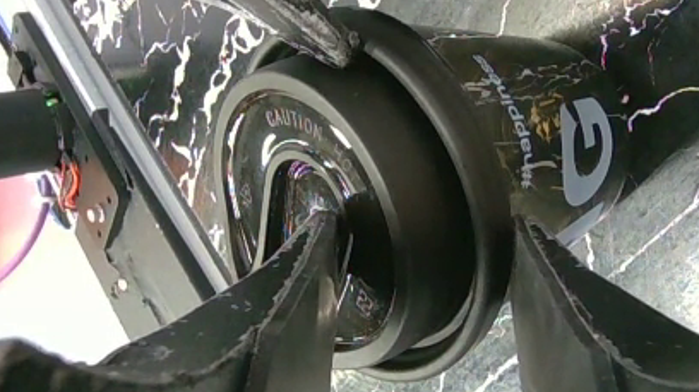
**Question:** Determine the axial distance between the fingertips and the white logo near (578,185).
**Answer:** 2.1 cm

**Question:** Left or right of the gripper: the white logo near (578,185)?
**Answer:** right

